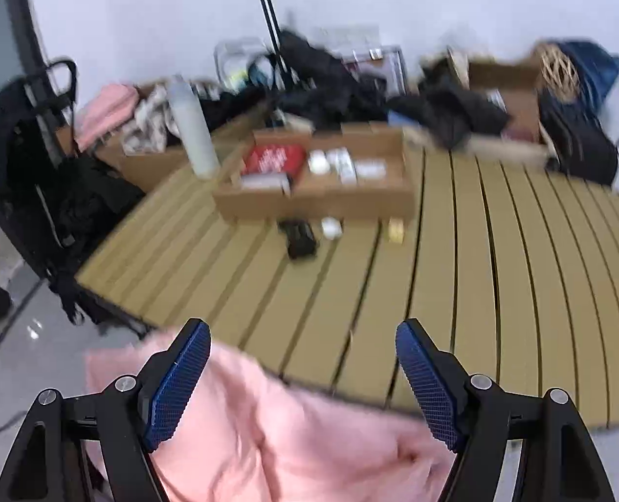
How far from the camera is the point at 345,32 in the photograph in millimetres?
900

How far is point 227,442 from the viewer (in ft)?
0.608

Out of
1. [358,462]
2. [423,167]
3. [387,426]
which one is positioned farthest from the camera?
[423,167]

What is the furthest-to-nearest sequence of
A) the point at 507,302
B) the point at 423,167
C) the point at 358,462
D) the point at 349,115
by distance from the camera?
the point at 349,115 → the point at 423,167 → the point at 507,302 → the point at 358,462

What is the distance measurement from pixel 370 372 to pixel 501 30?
3.646ft

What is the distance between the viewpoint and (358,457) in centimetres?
21.6

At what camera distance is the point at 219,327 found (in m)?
0.359

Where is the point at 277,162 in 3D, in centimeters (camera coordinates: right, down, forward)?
(-6.0, -17.1, 56.0)

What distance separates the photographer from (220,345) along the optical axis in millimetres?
316

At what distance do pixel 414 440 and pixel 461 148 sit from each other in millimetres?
579

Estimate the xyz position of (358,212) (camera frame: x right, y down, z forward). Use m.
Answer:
(0.073, -0.057, 0.438)

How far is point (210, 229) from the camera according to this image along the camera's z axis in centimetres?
50.2

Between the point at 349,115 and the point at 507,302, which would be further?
the point at 349,115

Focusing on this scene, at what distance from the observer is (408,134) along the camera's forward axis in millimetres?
628

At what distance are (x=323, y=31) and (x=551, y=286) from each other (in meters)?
1.107

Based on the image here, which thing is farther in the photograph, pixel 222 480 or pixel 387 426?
pixel 387 426

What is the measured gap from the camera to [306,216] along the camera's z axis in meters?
0.462

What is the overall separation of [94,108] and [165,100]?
31.60 inches

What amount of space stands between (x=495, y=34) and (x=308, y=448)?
119.3cm

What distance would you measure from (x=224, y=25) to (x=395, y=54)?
2.426 ft

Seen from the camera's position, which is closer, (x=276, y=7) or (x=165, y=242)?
(x=165, y=242)

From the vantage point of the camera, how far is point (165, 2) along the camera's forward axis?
92.7 centimetres

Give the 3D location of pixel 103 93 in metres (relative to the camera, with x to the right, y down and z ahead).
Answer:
(-1.063, -0.813, 1.127)
